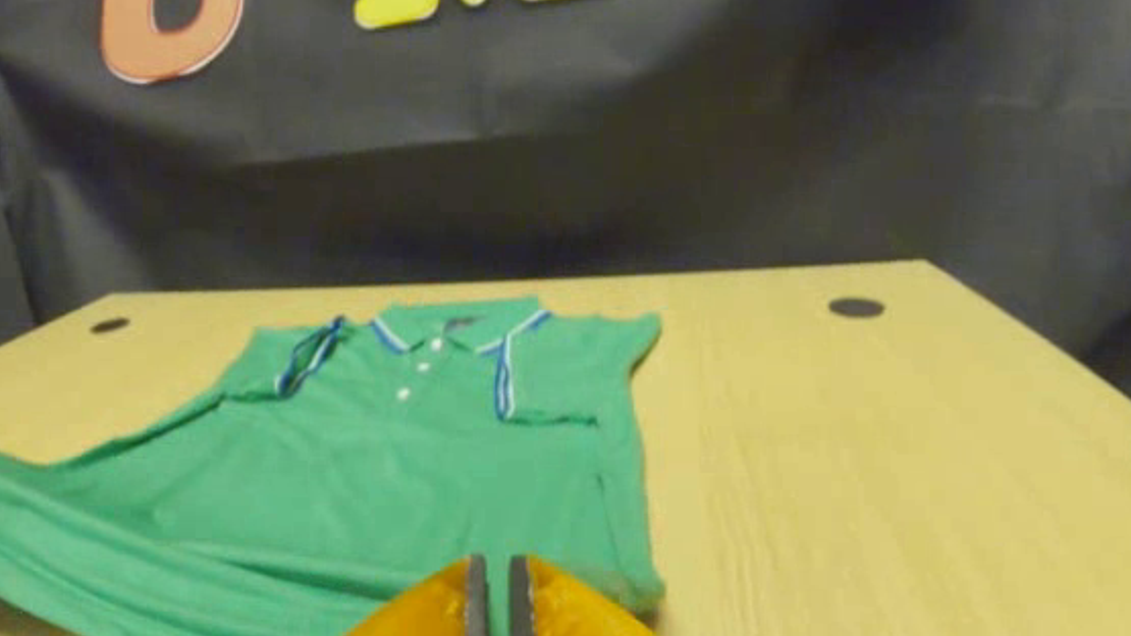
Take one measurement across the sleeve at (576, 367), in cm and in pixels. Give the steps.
True size ≈ 10.6 cm
Edges: (500, 367), (634, 367)
Size in the image = 634 - 500 = 134 px
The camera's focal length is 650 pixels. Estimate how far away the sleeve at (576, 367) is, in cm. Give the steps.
Distance = focal length · true size / size in the image = 650 · 10.6 / 134 = 51.4 cm
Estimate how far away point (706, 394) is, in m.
0.45
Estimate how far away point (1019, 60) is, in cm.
52.3
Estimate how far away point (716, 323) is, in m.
0.58
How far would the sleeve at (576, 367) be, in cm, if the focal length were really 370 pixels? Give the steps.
Distance = focal length · true size / size in the image = 370 · 10.6 / 134 = 29.3 cm
